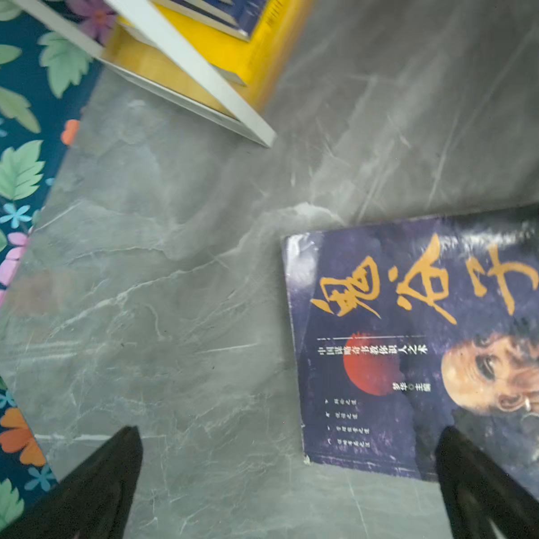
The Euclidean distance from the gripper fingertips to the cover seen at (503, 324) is 14.2 cm.
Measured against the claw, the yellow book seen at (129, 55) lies left.
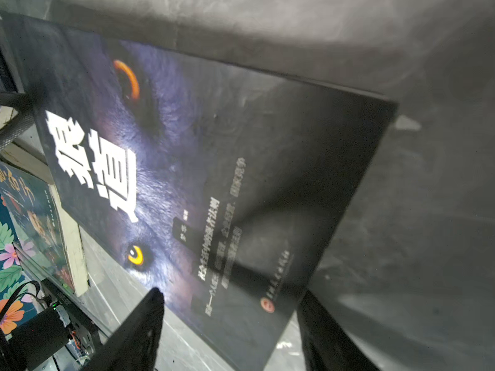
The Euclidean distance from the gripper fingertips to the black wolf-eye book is 5.8 cm.
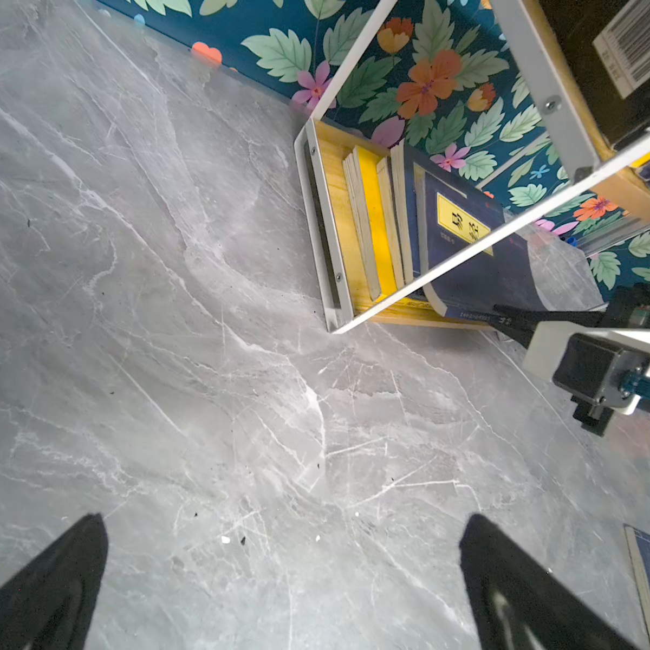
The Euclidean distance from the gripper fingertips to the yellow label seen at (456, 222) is 32.0 cm.
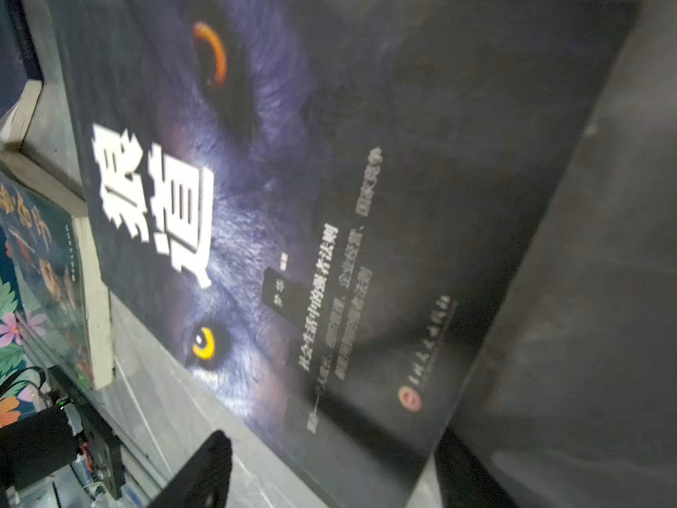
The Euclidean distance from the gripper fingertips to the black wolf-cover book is 7.9 cm.
